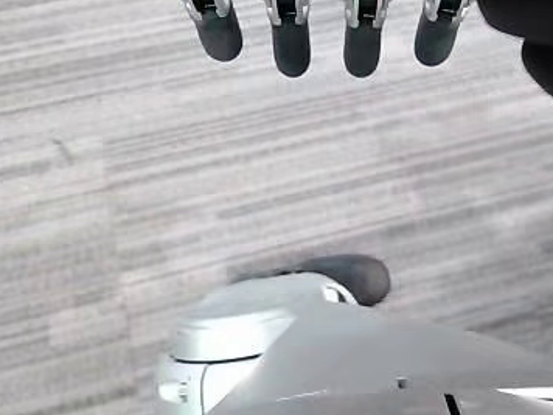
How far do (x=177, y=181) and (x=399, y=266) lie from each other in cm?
27.7

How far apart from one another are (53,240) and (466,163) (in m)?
0.49

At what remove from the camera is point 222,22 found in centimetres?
16.7

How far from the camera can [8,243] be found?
1.864 feet

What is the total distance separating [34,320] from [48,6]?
370 millimetres

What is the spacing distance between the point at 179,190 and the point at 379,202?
0.23 m

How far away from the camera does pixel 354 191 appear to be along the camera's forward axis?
0.55 meters

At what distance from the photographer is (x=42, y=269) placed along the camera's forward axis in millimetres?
562

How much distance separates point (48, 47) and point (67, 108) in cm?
8.1

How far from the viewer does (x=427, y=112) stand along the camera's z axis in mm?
555

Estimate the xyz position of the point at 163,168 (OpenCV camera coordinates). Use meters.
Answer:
(-0.129, -0.046, 0.566)

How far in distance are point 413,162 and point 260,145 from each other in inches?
7.35

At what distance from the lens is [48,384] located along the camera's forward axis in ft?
1.79

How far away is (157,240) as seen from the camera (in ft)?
1.82

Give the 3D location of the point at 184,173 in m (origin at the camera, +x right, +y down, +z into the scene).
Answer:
(-0.106, -0.041, 0.563)

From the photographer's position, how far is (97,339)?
21.58 inches

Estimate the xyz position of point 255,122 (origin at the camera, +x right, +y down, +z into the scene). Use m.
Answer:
(-0.024, -0.103, 0.565)

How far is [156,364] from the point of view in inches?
21.20
